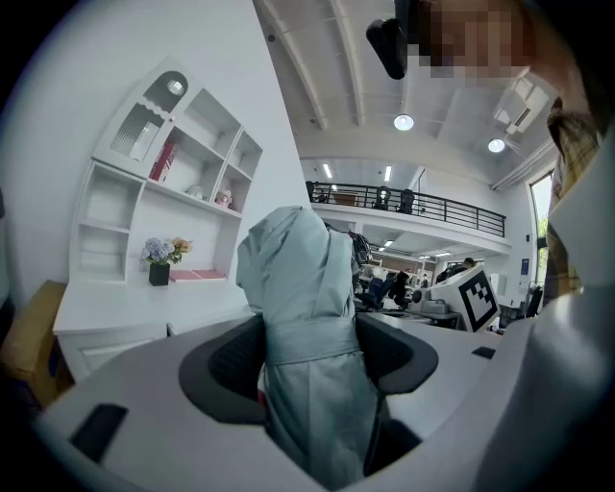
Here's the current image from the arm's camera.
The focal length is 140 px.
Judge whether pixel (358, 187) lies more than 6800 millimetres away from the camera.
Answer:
no
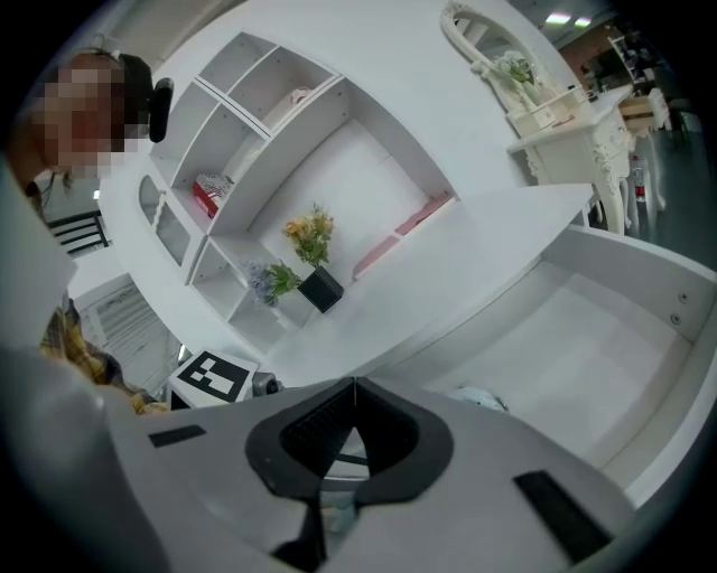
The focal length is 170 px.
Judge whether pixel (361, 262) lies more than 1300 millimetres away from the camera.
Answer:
no
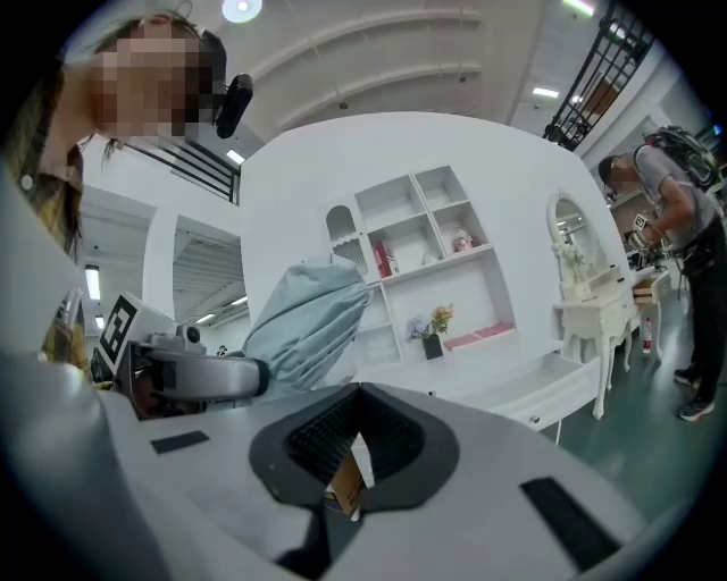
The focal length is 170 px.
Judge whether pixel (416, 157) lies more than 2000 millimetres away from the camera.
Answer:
no
